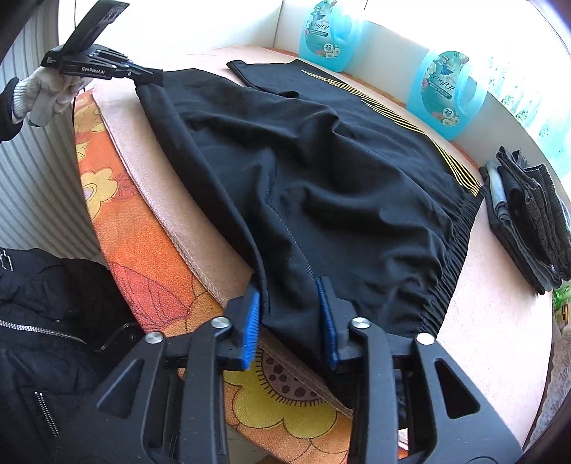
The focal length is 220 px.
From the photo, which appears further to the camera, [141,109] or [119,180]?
[141,109]

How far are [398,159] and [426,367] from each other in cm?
23.0

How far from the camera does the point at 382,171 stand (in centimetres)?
16.1

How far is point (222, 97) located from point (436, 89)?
0.44 metres

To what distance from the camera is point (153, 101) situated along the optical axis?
189mm

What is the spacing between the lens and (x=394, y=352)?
6.1 centimetres

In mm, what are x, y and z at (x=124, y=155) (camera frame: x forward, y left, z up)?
(165, 159, 69)

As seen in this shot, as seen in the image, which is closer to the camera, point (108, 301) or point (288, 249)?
point (288, 249)

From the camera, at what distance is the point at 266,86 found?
27.5 cm

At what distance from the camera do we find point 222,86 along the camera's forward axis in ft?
0.79

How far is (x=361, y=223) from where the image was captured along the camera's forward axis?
15.0 cm

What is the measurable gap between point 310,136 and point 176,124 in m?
0.12

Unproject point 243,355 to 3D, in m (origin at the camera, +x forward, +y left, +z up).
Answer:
(0.064, 0.015, -0.043)

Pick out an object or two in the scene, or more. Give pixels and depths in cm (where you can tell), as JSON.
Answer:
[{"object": "black jacket", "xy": [46, 321]}, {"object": "orange flowered cloth", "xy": [142, 250], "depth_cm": 12.4}]

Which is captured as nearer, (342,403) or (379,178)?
(342,403)

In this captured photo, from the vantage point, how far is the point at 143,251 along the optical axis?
124 mm

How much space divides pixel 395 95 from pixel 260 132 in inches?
19.36

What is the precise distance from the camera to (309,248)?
144mm
